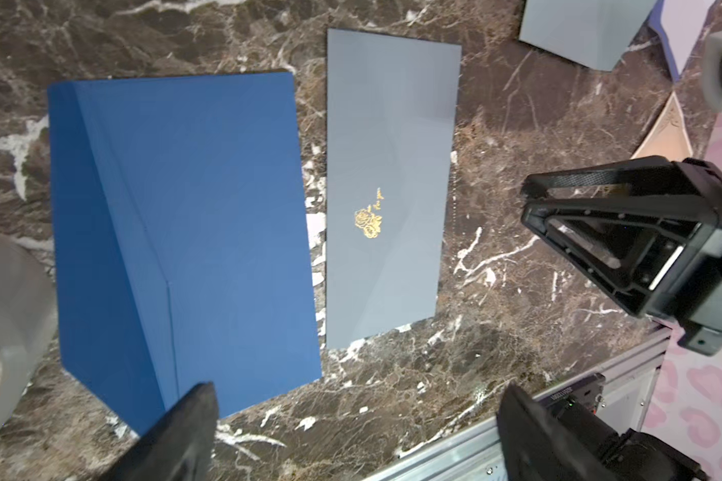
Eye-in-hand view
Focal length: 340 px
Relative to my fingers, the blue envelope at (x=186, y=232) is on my left.
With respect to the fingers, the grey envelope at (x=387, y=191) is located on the right.
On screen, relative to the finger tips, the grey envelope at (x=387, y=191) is higher.
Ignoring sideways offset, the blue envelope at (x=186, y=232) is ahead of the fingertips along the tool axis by 11.6cm.
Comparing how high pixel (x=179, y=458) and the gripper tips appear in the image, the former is lower.
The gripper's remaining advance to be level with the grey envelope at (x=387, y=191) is 17.8cm.
